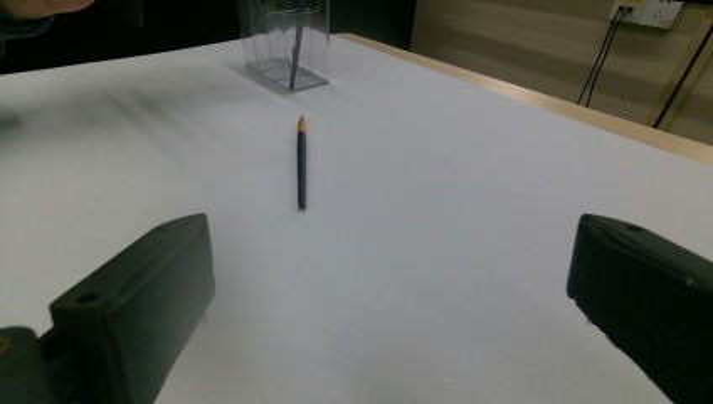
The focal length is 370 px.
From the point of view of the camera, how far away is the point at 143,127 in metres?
0.36

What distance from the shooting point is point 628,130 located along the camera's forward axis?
41.5 centimetres

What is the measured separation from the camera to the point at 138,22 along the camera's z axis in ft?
1.21

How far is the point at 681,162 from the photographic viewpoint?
323 millimetres

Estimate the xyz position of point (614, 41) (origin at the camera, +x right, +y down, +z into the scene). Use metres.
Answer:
(0.869, -0.539, 1.219)

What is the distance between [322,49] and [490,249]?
12.35 inches

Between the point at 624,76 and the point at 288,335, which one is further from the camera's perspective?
the point at 624,76

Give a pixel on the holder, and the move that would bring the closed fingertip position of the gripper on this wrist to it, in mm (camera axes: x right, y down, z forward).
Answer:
(279, 41), offset (-94, -185, 294)

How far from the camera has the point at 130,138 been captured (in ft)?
1.12

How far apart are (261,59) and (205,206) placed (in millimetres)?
265

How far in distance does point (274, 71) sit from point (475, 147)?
257 millimetres

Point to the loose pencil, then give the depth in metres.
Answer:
(300,164), 0.299 metres

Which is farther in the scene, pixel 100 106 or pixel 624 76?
pixel 624 76

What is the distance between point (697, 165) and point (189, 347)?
0.42m

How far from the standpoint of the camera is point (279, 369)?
170 millimetres

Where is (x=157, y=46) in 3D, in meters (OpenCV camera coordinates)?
(-0.369, -0.288, 0.673)

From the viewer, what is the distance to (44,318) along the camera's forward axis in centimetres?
18.9

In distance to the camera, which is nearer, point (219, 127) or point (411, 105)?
point (219, 127)

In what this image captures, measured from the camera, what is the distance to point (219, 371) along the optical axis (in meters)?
0.17
